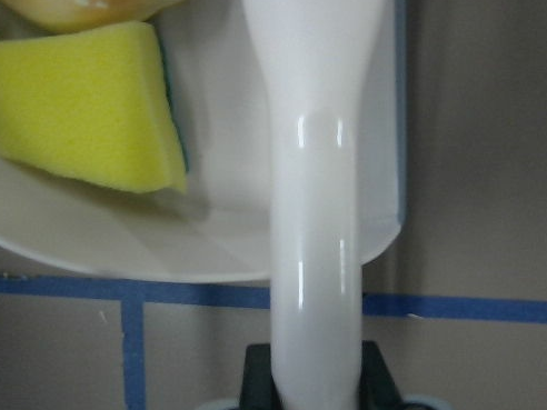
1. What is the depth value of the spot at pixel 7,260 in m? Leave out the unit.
0.23
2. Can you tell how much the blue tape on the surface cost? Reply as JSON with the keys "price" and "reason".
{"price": null, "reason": "I can't tell what the tape cost from a photo."}
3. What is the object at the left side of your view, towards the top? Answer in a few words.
A yellow sponge
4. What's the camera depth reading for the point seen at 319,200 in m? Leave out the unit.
0.13
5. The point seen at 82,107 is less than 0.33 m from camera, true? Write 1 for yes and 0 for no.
1
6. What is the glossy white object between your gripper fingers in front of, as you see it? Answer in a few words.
A white dish or tray
